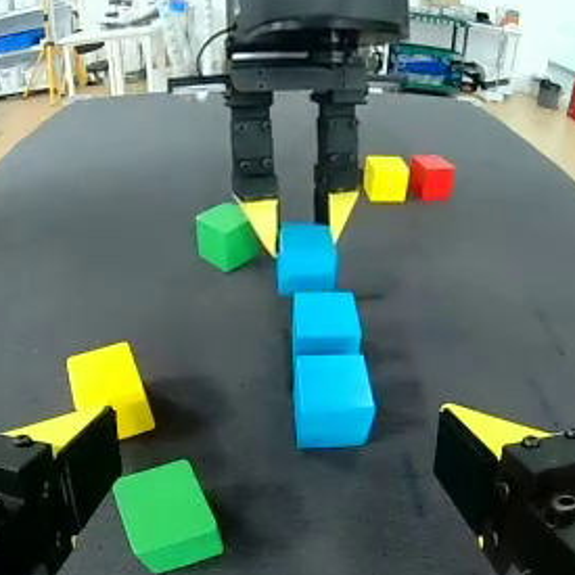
If objects are stored in an array ordered by image column, with index 0 at the left, which gets index 0: the uncovered end blue cube at (333, 396) or the yellow cube at (105, 381)? Format: JSON Answer: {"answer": "the yellow cube"}
Loading items starting from the right side of the image, is the yellow cube at (105, 381) loaded before or after the red cube at (431, 172)? Format: JSON Answer: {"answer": "after"}
If this image were projected onto a thin translucent screen, which side of the green cube at (166, 513) would the red cube at (431, 172) seem to be on, right or left, to someone standing beside the projector? Format: JSON Answer: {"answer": "right"}
Would a gripper entering from the right border of the photo reach the green cube at (166, 513) sooner than one entering from the left border? Format: JSON Answer: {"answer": "no"}
Cropping slivers off the image's lower edge, which object is lost sooner, the green cube at (166, 513) or the yellow cube at (105, 381)? Format: JSON Answer: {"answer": "the green cube"}
If you slide a card upward over the picture from the bottom, which of the red cube at (431, 172) or the yellow cube at (105, 381) disappears sooner? Format: JSON Answer: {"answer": "the yellow cube"}
